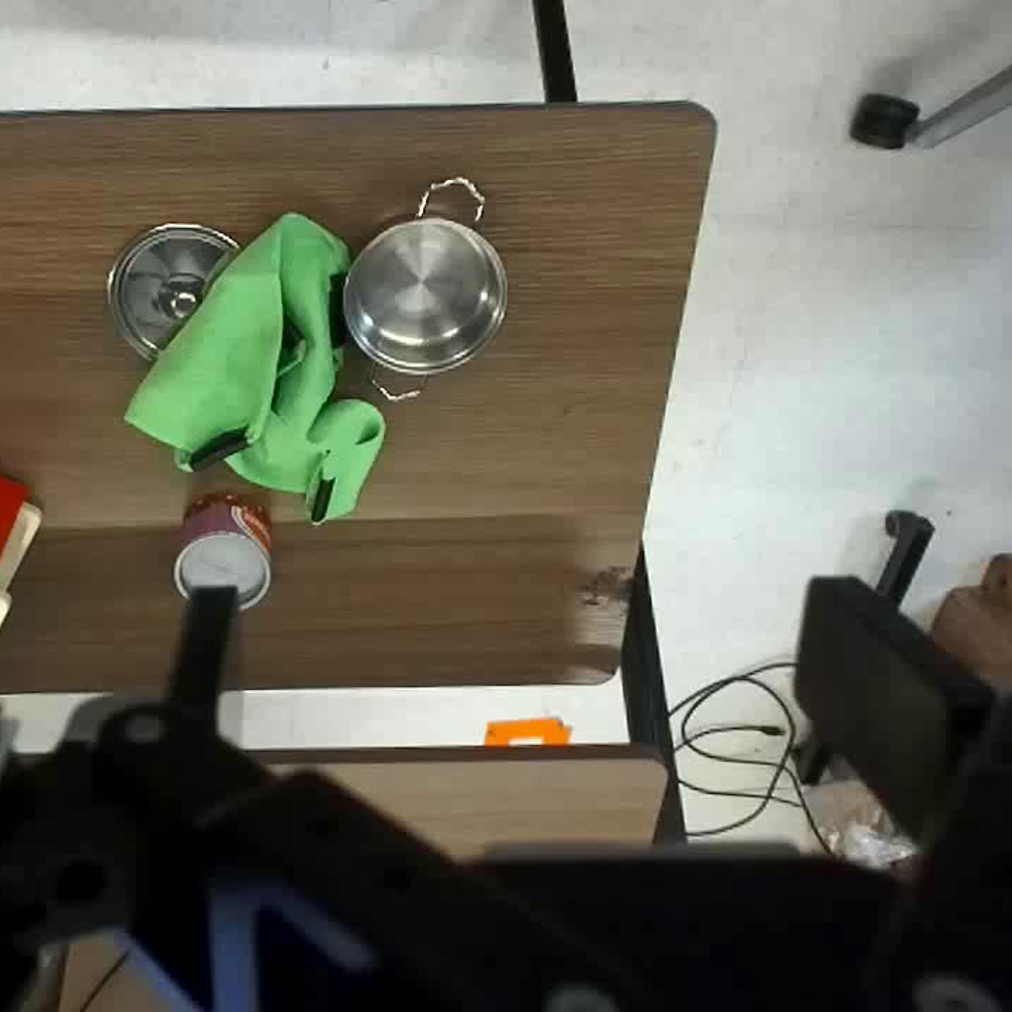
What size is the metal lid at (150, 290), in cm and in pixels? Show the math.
Real size ~ 8.4 cm
Edges: (121, 327), (202, 226)
Size in the image = sqrt((202 - 121)**2 + (327 - 226)**2) = 129 px
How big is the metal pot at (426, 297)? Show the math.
Real size ~ 10.1 cm
Edges: (364, 352), (485, 240)
Size in the image = sqrt((485 - 364)**2 + (352 - 240)**2) = 165 px
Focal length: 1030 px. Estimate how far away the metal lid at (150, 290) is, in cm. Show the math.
Distance from the camera = focal length * real size / size in the image = 1030 * 8.4 / 129 = 67.1 cm
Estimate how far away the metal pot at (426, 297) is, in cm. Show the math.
Distance from the camera = focal length * real size / size in the image = 1030 * 10.1 / 165 = 63.0 cm
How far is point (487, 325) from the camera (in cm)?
64.7
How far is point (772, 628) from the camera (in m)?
1.627
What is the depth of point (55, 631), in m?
0.796
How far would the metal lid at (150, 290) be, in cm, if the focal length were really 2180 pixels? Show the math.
Distance from the camera = focal length * real size / size in the image = 2180 * 8.4 / 129 = 142.0 cm
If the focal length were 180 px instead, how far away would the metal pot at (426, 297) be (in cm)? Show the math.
Distance from the camera = focal length * real size / size in the image = 180 * 10.1 / 165 = 11.0 cm
